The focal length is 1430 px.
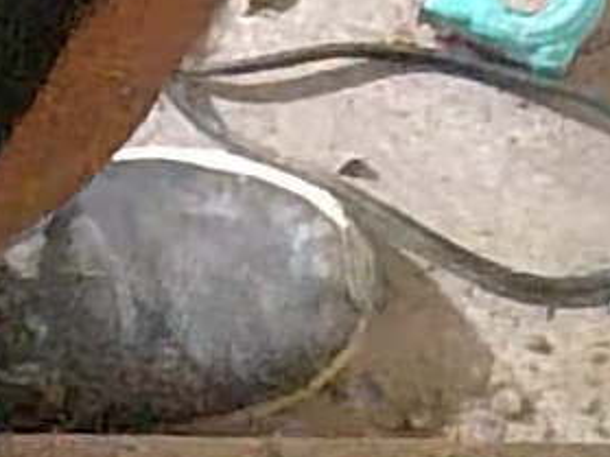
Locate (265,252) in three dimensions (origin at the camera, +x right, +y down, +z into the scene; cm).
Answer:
(-1.5, 0.9, 57.0)

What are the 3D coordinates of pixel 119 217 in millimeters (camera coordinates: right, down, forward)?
(-74, -5, 580)

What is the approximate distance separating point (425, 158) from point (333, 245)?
7.2cm

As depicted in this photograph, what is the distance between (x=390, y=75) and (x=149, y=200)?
0.12 metres

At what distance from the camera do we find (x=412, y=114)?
2.029ft

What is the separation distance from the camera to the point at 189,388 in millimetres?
563

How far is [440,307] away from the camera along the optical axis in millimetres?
598

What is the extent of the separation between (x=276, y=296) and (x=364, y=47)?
128 mm

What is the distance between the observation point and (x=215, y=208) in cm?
58.0

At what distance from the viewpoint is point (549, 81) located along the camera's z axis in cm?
61.0

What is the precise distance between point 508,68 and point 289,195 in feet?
0.37

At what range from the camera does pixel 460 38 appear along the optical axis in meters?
0.62

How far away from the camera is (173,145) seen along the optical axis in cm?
61.0

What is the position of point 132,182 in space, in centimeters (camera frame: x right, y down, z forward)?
(-7.0, -1.9, 58.7)

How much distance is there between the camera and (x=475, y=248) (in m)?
0.61

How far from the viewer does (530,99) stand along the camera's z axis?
2.017ft

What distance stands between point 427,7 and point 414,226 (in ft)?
0.31

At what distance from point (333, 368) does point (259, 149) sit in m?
0.10
